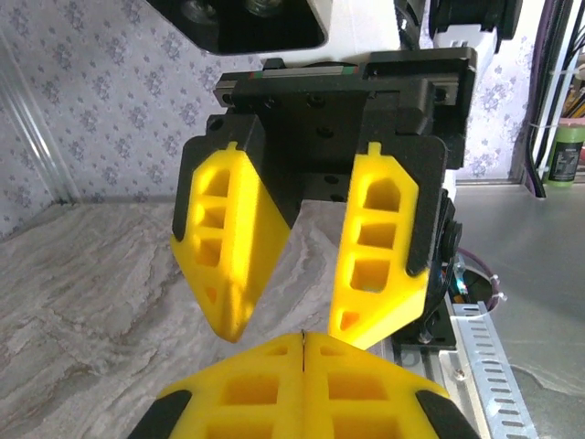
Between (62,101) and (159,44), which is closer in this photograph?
(159,44)

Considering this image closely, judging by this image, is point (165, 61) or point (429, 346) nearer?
point (429, 346)

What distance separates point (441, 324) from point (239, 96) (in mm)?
384

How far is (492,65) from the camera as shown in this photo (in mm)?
606

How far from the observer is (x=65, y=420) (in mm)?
368

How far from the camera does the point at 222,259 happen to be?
4.60 inches

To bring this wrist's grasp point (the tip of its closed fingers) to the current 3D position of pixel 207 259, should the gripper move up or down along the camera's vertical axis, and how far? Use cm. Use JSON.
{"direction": "up", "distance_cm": 2.2}

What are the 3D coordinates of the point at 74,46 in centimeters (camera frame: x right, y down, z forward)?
(-43.1, -33.7, 68.7)

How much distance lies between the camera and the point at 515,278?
1.574ft

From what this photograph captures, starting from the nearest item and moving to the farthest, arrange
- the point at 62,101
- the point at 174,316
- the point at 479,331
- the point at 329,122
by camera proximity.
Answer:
the point at 329,122 < the point at 479,331 < the point at 174,316 < the point at 62,101

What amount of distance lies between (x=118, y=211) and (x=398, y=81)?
75.4cm

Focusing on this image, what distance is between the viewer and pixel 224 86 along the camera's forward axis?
0.456ft

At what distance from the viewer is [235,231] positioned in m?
0.117

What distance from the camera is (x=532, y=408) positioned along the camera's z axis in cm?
33.6

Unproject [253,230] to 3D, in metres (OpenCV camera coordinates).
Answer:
(-0.016, 0.004, 0.129)

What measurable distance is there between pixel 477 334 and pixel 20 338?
22.77 inches

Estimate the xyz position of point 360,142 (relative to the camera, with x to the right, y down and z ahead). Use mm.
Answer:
(19, -23, 108)

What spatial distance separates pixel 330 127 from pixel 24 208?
2.911 feet

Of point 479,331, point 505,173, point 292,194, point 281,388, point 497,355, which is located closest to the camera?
point 281,388

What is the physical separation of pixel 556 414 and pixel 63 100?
950 mm

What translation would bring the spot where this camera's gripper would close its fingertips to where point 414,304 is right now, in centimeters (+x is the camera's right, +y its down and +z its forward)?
(3.2, -1.1, 0.8)

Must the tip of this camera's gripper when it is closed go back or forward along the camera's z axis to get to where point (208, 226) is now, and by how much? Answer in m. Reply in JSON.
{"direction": "forward", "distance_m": 0.033}

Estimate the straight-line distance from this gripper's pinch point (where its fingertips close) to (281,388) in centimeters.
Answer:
2.8

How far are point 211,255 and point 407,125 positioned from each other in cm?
7.7

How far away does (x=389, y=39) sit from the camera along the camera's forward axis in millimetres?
122

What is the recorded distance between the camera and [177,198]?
0.413 feet

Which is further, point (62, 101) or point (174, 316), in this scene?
point (62, 101)
